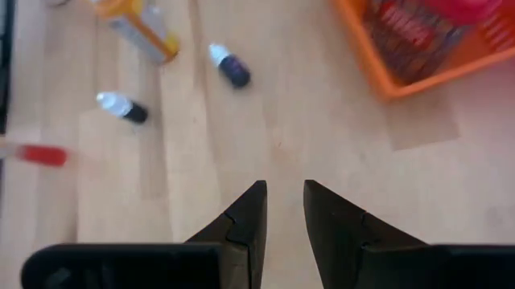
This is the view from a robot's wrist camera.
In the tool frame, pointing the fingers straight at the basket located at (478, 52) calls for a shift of 6 inches right and 2 inches up.
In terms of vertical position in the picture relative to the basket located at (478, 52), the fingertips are further down.
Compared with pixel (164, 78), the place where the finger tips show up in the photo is lower.
